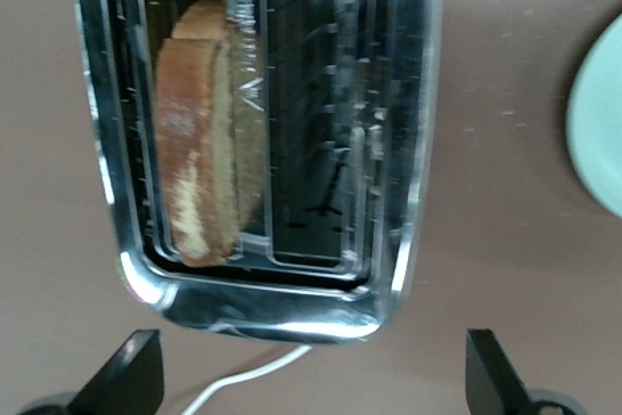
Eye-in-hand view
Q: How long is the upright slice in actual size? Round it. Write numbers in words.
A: Four inches.
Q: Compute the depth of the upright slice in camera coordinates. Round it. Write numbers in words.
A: Seven inches.
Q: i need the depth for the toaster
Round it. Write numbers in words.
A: Nine inches.
